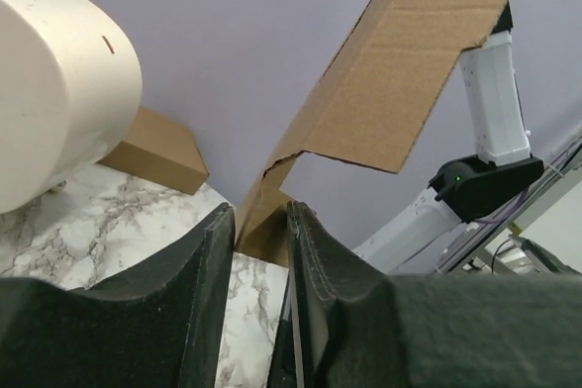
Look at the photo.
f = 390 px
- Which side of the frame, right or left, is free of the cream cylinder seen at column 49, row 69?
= right
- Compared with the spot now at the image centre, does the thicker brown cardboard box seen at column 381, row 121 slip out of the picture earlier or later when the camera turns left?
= earlier
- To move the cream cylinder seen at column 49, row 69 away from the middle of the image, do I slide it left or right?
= left
